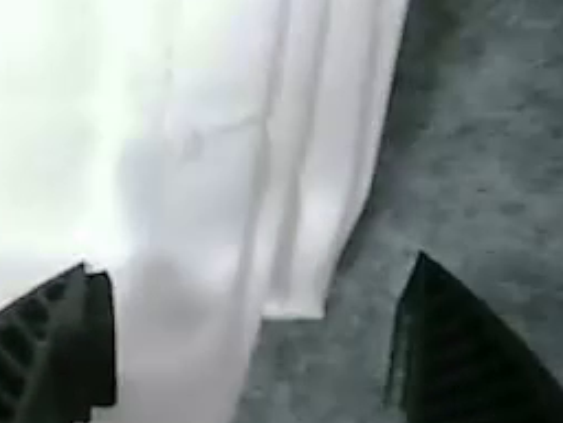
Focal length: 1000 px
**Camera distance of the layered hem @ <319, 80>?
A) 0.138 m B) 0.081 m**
A)

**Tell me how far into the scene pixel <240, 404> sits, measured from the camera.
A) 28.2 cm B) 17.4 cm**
B)

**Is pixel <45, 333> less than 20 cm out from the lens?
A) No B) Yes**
B)

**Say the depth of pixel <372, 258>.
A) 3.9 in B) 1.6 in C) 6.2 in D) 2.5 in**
C)

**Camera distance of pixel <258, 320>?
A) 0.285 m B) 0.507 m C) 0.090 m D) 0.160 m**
D)

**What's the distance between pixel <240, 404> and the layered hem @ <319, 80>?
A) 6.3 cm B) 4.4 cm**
A)

